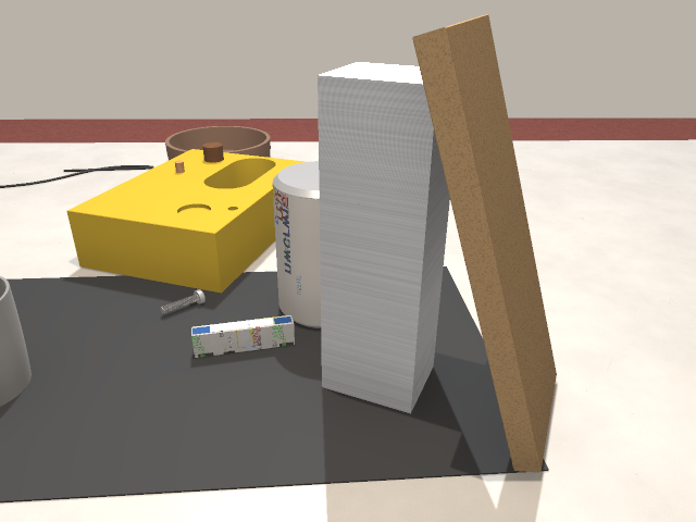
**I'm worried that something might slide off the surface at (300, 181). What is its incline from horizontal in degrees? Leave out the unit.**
0

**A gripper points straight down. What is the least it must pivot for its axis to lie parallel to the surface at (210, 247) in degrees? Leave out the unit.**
0

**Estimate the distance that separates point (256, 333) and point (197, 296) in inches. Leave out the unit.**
3.3

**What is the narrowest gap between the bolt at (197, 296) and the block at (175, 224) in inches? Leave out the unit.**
0.6

